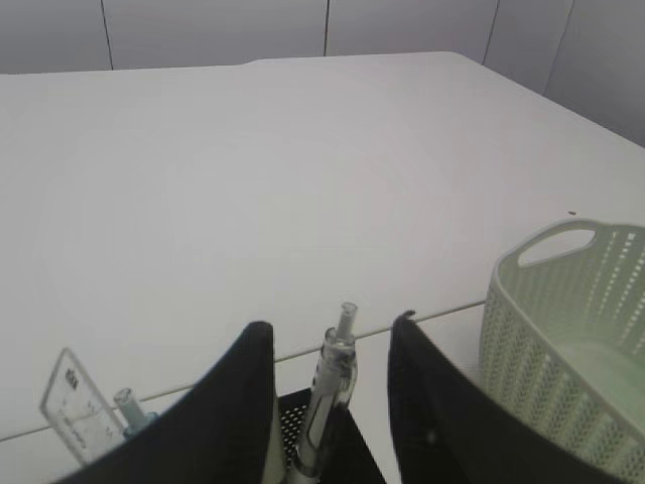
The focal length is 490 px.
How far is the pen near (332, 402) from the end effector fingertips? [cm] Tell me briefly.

Distance from the fingertips to the pen near (332, 402): 5.0 centimetres.

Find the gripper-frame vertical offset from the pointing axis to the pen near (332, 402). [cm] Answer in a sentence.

Move 4.0 centimetres down.

